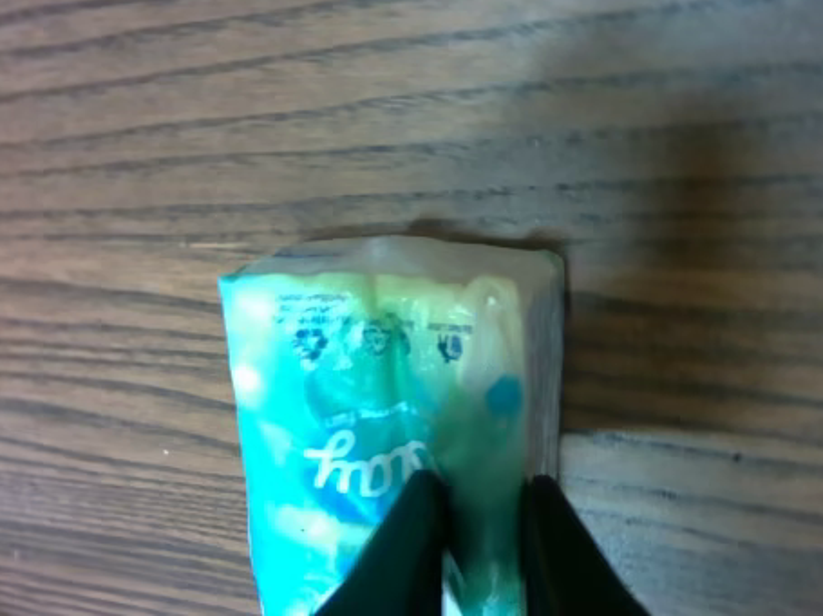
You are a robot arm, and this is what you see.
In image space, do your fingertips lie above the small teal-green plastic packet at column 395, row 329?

no

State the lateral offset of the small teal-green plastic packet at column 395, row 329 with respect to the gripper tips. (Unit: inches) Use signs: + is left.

+0.6

